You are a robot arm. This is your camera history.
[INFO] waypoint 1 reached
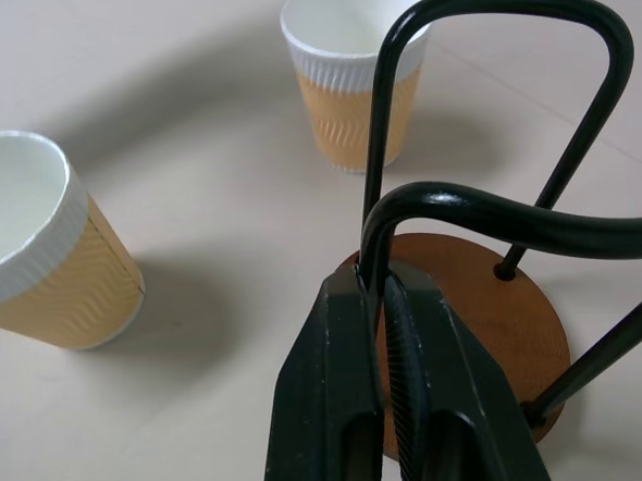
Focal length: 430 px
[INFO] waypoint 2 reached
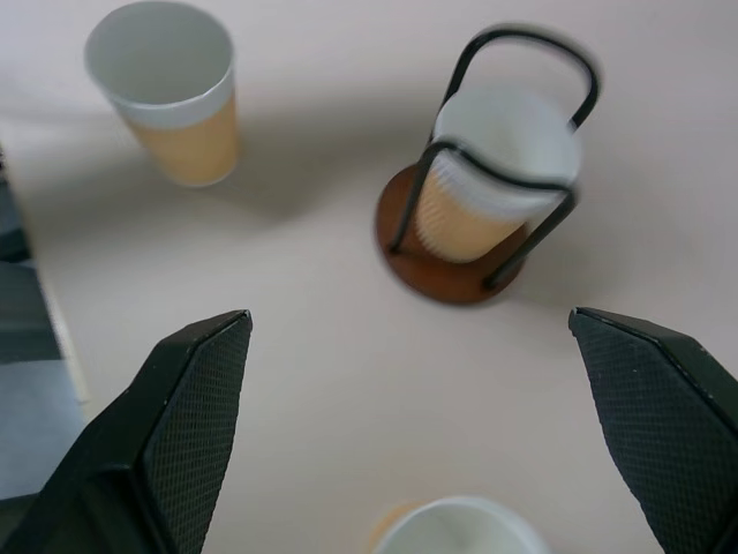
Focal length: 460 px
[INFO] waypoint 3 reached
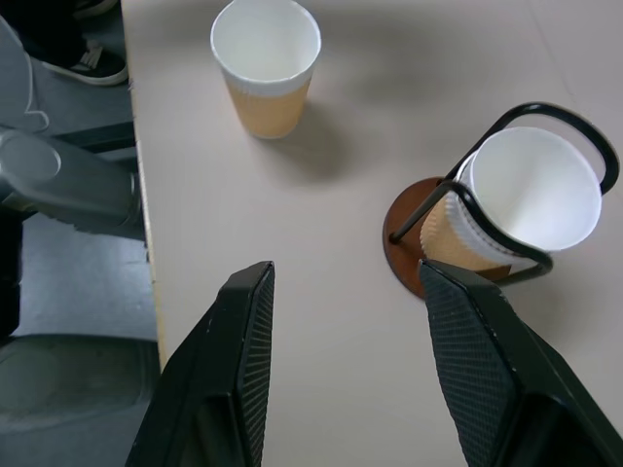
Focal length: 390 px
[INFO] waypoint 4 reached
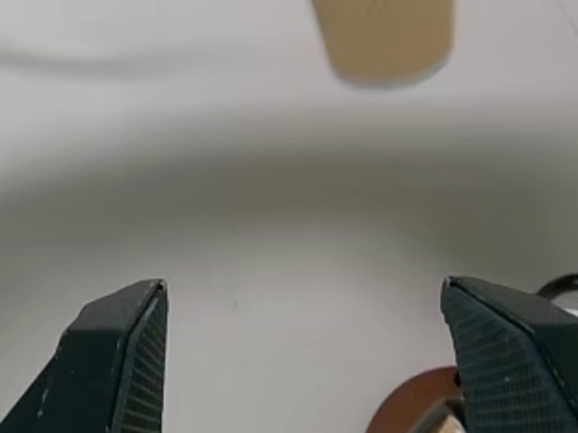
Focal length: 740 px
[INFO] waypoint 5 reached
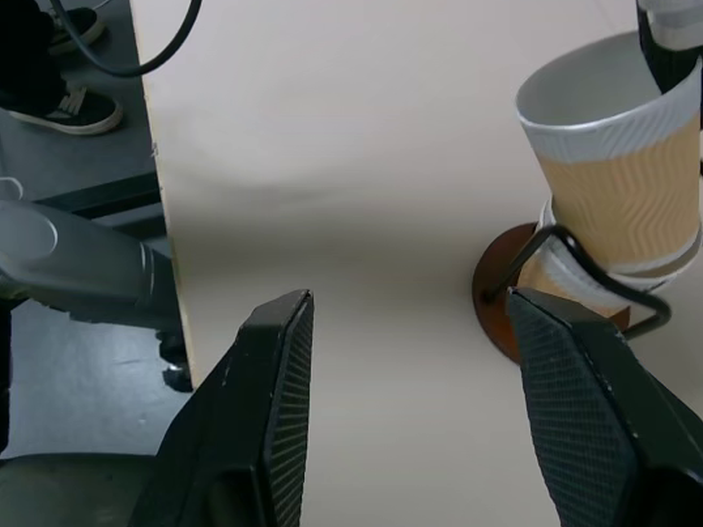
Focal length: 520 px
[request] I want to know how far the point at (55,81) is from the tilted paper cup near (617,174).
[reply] 1.309 meters
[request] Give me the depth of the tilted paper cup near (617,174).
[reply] 0.200 meters
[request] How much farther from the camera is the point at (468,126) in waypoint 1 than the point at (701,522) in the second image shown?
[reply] 0.216 meters
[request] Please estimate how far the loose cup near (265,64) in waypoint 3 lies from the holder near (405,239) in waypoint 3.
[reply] 0.179 meters
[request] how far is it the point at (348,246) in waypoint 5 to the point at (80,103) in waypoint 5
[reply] 1.150 meters
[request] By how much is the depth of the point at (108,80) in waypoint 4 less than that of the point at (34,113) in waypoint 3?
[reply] 0.741 meters
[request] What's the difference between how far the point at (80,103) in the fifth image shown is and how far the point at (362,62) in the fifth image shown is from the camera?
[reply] 0.812 meters
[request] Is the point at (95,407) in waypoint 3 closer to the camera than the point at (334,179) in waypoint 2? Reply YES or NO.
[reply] NO
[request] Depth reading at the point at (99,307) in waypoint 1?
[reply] 0.193 meters
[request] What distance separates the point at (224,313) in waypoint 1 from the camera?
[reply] 0.223 meters
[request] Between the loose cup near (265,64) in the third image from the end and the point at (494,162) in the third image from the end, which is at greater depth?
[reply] the loose cup near (265,64) in the third image from the end
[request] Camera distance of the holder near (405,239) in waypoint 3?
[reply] 0.312 meters
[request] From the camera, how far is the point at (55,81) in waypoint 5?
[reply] 1.174 meters
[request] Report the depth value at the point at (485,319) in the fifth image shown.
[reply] 0.342 meters
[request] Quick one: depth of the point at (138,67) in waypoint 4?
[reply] 0.450 meters
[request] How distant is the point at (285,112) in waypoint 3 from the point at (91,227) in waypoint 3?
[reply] 0.358 meters
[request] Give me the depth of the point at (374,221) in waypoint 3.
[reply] 0.322 meters
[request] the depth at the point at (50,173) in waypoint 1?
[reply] 0.182 meters
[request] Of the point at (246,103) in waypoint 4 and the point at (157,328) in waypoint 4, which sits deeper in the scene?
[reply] the point at (246,103) in waypoint 4
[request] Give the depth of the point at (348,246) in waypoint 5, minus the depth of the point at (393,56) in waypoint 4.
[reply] 0.059 meters
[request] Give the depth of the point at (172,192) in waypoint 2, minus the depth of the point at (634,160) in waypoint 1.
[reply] 0.045 meters
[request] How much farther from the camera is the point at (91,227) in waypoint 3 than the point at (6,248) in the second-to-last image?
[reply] 0.133 meters
